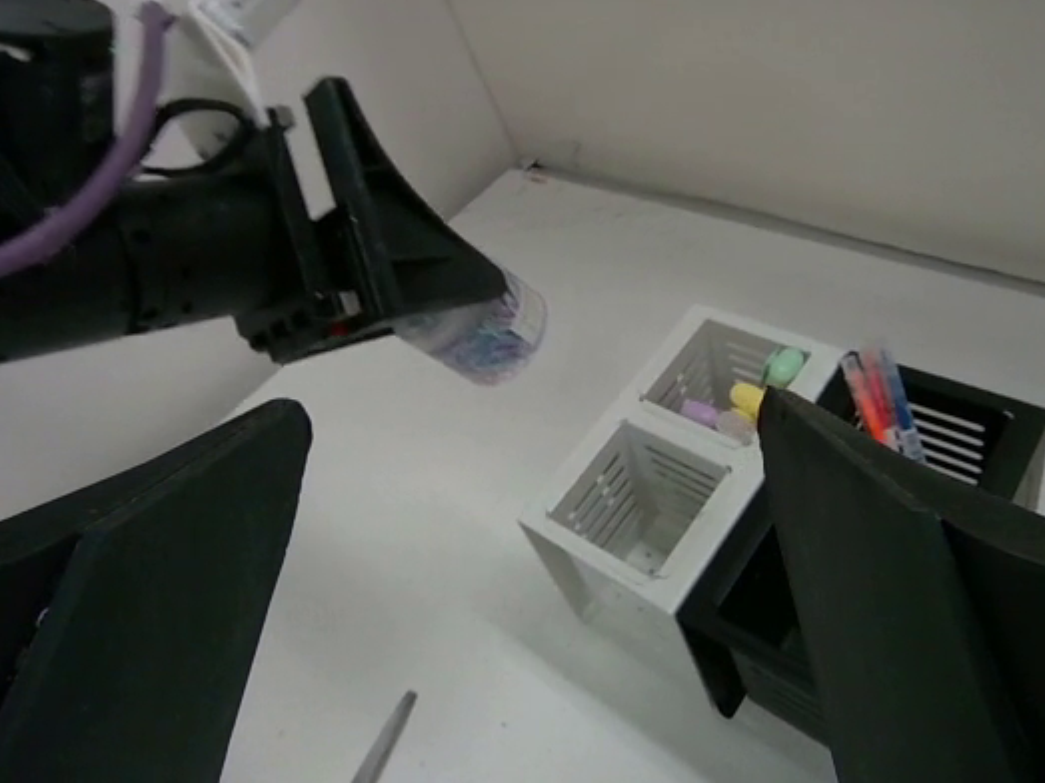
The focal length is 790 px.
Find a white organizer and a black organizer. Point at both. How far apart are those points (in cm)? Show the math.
White organizer: pixel (642, 504), depth ≈ 51.6 cm
Black organizer: pixel (984, 438), depth ≈ 41.8 cm
Gap in the image plane ≈ 18.2 cm
Depth gap = 51.6 − 41.8 = 9.8 cm
Straight-line distance = √(gap in the image plane² + depth gap²) = √(18.2² + 9.8²) = 20.7 cm
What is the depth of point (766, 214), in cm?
78.1
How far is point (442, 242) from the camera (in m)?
0.342
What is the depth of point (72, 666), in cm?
7.8
